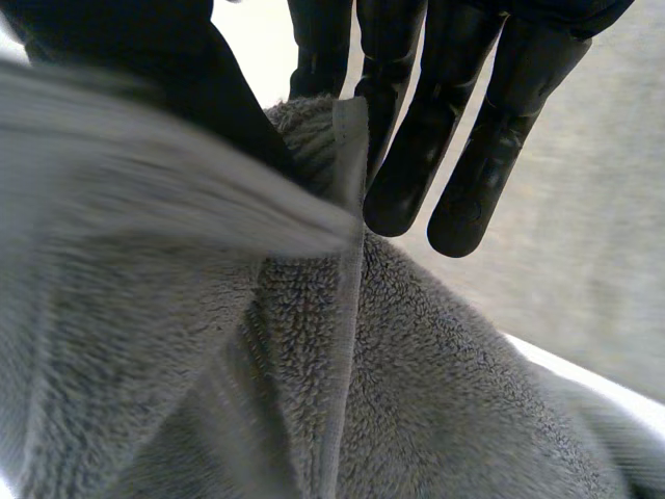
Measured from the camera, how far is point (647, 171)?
511 mm

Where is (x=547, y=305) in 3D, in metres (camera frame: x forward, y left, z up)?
(0.589, -0.316, -0.085)

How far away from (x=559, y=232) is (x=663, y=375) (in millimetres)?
214

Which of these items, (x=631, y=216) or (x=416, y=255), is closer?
(x=631, y=216)

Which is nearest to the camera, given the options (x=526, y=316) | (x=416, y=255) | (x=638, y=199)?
(x=638, y=199)

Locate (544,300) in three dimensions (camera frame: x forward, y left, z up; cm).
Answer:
(59.1, -31.4, -8.0)

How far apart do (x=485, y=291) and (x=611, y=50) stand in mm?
370

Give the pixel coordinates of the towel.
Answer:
(416, 395)

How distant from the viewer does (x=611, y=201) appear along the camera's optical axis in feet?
1.760

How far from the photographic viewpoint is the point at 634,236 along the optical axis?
0.521m

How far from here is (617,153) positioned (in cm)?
53.2

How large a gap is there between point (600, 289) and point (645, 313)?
5.6cm

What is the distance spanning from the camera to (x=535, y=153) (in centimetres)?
59.6

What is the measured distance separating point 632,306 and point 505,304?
0.523ft

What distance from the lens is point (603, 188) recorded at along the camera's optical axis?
0.542m

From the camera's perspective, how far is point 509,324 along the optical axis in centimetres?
62.4

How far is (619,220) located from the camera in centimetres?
53.1

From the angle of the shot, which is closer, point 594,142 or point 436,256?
point 594,142
